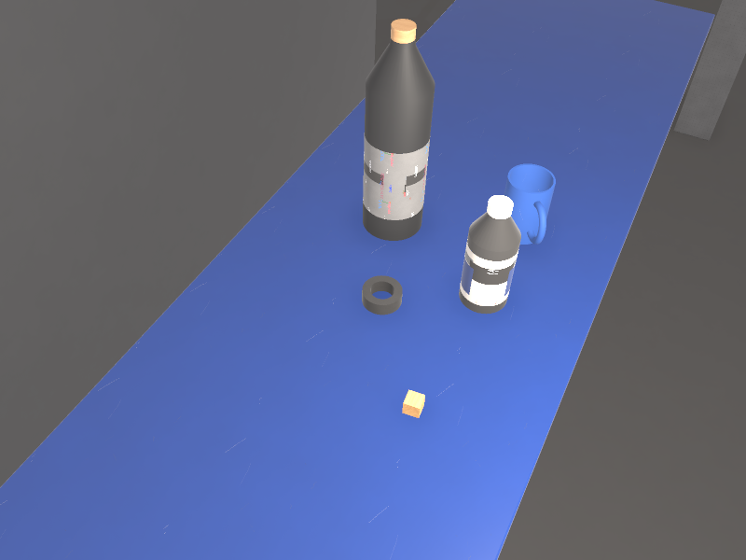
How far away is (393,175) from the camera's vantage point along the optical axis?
101.5 cm

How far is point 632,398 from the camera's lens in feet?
6.777

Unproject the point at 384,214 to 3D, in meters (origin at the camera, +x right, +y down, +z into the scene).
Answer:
(0.016, -0.092, 1.067)

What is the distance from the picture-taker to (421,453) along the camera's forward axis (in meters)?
0.861

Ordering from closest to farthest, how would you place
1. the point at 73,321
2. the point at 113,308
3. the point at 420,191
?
the point at 420,191
the point at 73,321
the point at 113,308

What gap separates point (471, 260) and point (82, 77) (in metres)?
0.641

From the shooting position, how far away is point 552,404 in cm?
91.1

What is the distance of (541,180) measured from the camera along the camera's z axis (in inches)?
42.83

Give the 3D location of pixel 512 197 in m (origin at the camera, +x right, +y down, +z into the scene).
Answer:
(0.193, -0.114, 1.056)

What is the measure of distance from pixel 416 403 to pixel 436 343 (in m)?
0.114

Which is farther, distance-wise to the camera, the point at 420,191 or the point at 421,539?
the point at 420,191

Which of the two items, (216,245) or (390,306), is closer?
(390,306)

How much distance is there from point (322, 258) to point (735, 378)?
153.5cm

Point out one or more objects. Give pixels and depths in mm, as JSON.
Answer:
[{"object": "mug", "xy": [531, 203], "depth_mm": 1048}, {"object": "bottle", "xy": [396, 137], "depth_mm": 971}]

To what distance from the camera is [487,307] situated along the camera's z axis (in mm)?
1000

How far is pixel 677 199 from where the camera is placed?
265.3 centimetres

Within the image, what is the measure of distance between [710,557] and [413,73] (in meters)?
1.423

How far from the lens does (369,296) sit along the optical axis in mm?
999
